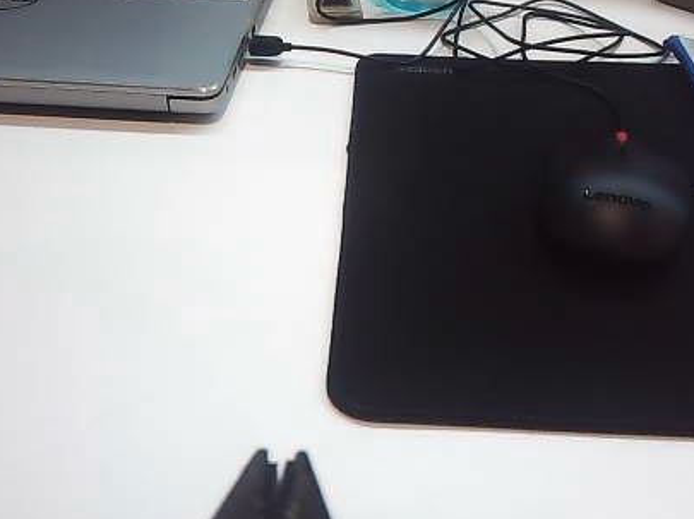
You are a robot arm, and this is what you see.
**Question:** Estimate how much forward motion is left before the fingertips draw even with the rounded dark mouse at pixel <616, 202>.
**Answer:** approximately 20.9 cm

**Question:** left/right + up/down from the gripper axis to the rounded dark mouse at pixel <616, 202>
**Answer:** right 11.2 cm, then down 9.4 cm

